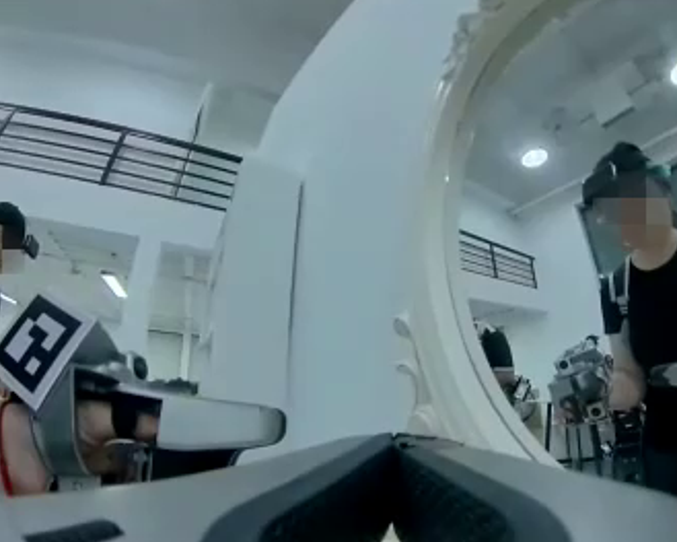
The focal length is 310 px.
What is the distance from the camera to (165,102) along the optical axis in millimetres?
3730

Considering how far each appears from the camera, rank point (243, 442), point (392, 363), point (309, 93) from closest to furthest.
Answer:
point (243, 442) → point (392, 363) → point (309, 93)

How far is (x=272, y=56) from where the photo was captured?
404.5 centimetres

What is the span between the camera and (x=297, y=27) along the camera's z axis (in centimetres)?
377.7

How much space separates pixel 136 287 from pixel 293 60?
146.03 inches

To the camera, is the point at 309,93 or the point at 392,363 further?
the point at 309,93

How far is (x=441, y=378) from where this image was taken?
318 millimetres

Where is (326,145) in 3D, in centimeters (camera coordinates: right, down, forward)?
(-5.3, -46.2, 110.7)

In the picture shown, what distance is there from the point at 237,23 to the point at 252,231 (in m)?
4.244

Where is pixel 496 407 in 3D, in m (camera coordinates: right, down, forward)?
(0.159, 0.141, 0.275)

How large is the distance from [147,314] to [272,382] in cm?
234.9

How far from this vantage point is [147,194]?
3062mm

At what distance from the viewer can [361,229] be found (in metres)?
0.704

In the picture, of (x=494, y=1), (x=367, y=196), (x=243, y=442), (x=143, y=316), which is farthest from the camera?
(x=143, y=316)

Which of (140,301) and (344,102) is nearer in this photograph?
(344,102)

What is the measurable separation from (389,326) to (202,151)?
3.833 metres

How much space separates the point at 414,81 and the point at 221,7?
453.4 cm

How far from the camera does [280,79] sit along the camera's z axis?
4.310 m

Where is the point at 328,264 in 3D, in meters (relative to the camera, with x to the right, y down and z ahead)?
(-0.029, -0.017, 0.856)

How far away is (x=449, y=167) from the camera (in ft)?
1.338

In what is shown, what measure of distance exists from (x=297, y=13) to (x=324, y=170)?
411.8 centimetres

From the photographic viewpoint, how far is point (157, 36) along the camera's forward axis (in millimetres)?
3476

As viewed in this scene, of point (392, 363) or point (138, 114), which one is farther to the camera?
point (138, 114)
